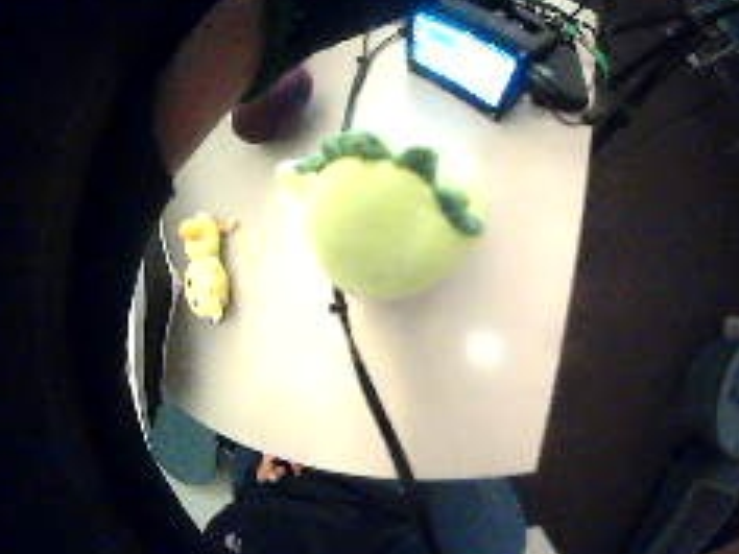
Operator: What's the camera's distance to point (x=524, y=264) in cm?
Robot: Roughly 18.6 centimeters from the viewpoint.
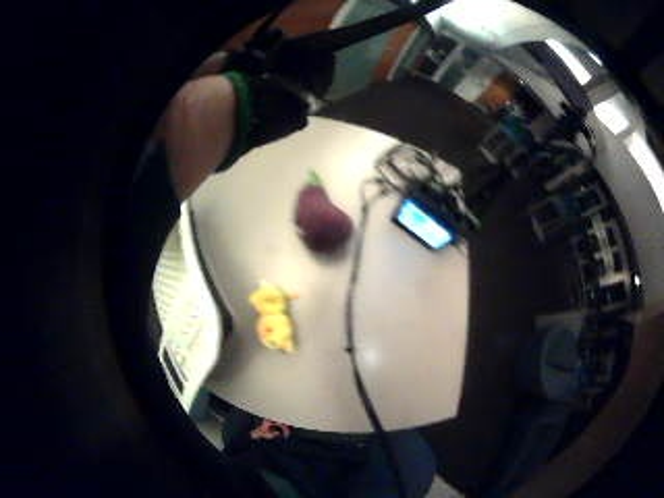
Operator: What's the camera's distance to point (x=391, y=382) in cm?
Robot: Roughly 23.5 centimeters from the viewpoint.
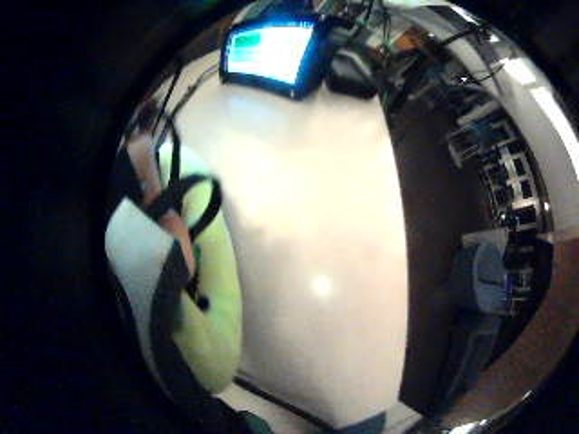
Operator: What's the camera's distance to point (x=353, y=140) in cm?
Robot: Roughly 11.7 centimeters from the viewpoint.
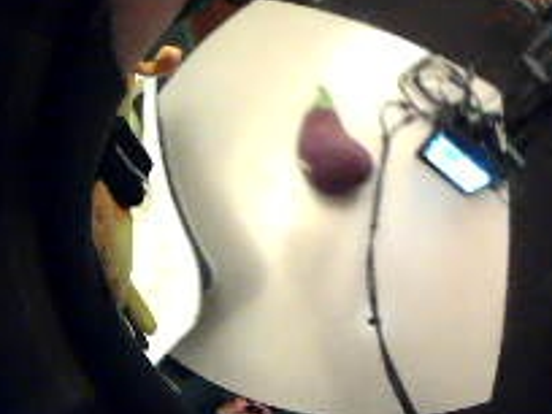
Operator: What's the camera's distance to point (x=442, y=198) in cm?
Robot: Roughly 25.5 centimeters from the viewpoint.
